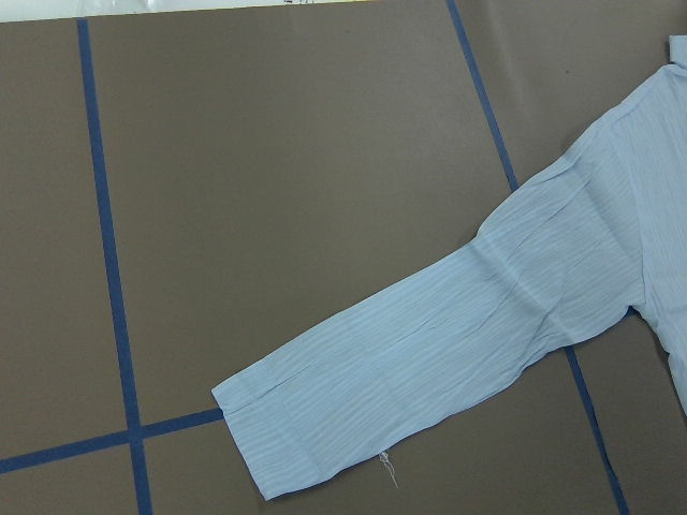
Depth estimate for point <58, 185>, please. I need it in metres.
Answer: 0.438
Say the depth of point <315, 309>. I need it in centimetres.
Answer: 45.1
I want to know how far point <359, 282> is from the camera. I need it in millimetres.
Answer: 466
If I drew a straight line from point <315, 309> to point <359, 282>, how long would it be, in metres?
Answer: 0.049
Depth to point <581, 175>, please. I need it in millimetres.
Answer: 544
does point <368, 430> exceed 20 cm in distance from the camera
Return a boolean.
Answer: True
